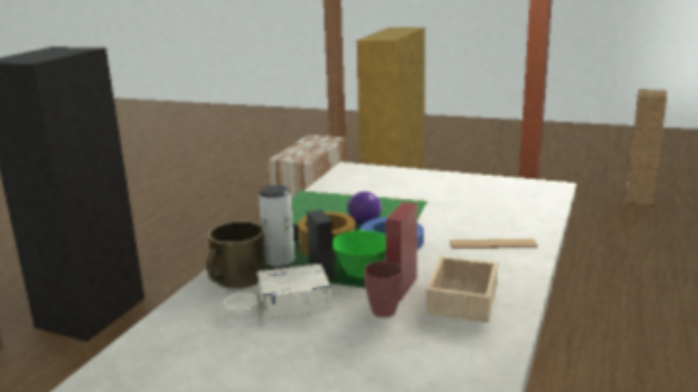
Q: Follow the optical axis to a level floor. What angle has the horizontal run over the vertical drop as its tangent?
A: Around 69 deg.
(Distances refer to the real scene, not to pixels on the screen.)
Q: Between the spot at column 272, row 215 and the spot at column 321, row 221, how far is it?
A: Around 92 mm.
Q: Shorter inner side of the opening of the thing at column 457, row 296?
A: Around 76 mm.
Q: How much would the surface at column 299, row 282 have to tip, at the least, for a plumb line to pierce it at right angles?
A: Around 2 deg.
